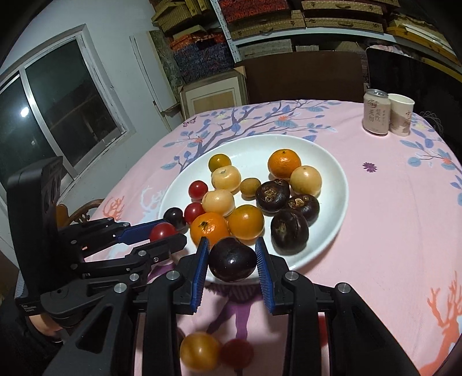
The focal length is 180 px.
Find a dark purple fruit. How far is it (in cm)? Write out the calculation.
Location: (232, 259)
Edges: (212, 248), (251, 274)
Apparent size = sqrt((251 - 212)^2 + (274 - 248)^2) = 47 px
Physical size ≈ 3.0 cm
Distance from the camera = focal length * physical size / apparent size = 180 * 3.0 / 47 = 11.5 cm
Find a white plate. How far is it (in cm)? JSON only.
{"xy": [326, 162], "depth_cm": 22.1}
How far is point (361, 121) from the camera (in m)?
0.313
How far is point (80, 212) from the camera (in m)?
0.621
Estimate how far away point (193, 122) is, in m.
0.589
